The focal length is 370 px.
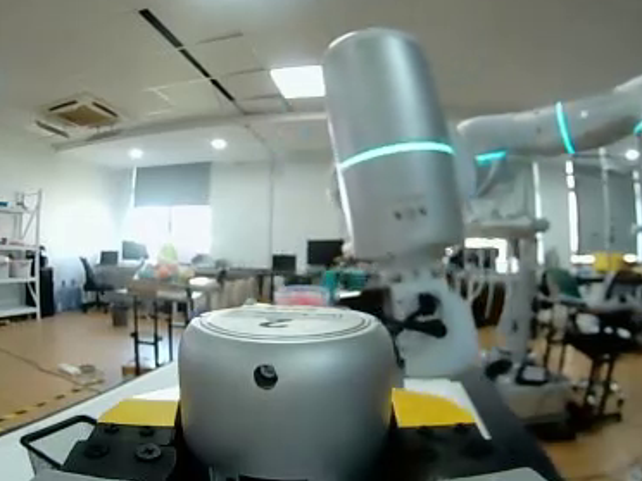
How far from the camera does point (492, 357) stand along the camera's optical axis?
2189mm

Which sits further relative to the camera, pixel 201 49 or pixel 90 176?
pixel 90 176

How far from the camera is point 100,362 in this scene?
263.9cm

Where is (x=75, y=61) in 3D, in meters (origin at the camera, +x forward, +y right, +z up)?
(2.335, -2.082, 1.553)

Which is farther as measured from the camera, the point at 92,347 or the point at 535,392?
the point at 92,347

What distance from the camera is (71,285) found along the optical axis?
15.374ft

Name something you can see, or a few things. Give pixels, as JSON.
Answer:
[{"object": "probe", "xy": [289, 464]}]

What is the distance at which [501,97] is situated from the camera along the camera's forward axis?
10.718 ft

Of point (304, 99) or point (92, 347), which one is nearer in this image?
point (92, 347)

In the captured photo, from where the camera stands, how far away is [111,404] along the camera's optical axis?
45.8 centimetres

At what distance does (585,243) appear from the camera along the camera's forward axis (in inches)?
167.52

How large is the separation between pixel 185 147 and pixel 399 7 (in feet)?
12.028

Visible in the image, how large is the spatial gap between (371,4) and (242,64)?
1317 millimetres

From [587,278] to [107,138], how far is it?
666.8 cm

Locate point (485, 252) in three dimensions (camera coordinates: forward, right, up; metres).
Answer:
(4.948, 2.402, -0.181)

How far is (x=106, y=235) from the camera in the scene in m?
5.274

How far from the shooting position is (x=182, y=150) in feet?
16.158

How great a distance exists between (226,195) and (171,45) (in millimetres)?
2964
